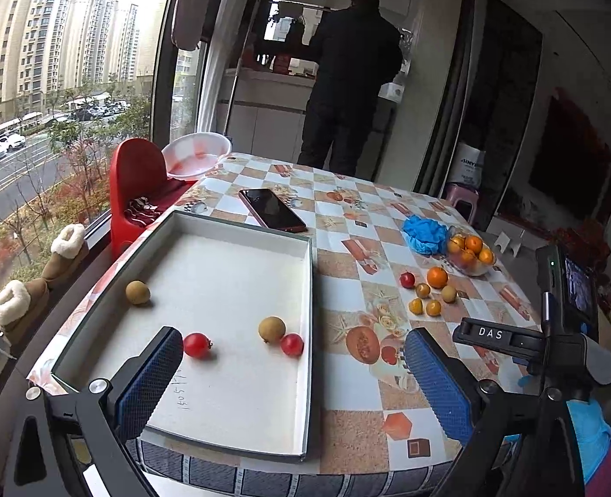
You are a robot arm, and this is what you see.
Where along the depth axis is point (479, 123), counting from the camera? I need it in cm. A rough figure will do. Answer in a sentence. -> Point (479, 123) sits 170 centimeters from the camera.
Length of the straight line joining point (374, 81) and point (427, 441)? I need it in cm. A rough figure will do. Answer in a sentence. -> As the crow flies, point (374, 81) to point (427, 441) is 137 centimeters.
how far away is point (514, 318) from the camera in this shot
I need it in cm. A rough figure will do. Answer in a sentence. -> The range from the camera to point (514, 318) is 38 centimeters.
